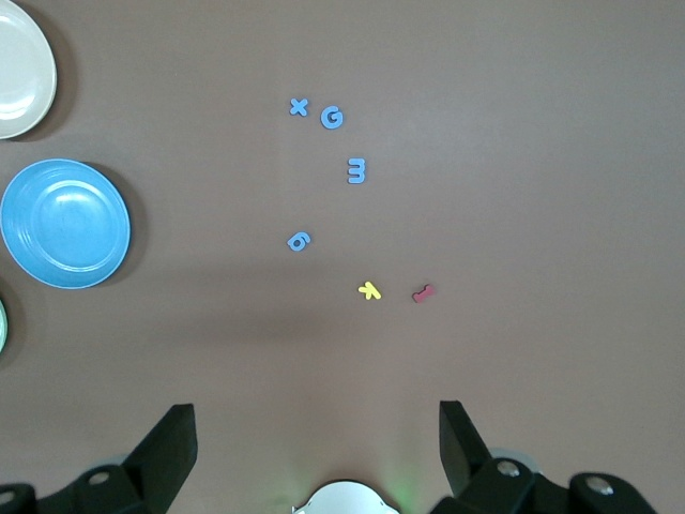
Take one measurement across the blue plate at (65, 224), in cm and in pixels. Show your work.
Real size: about 19.9 cm
Opposite edges: (16, 175), (112, 272)
Apparent size = sqrt((112 - 16)^2 + (272 - 175)^2) = 136 px
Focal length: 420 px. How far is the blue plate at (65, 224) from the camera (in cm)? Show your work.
Distance = focal length * real size / apparent size = 420 * 19.9 / 136 = 61.5 cm
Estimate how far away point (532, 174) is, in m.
0.623
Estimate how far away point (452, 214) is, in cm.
63.6
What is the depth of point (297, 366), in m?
0.684
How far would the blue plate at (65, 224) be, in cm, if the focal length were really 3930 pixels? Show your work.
Distance = focal length * real size / apparent size = 3930 * 19.9 / 136 = 575.1 cm
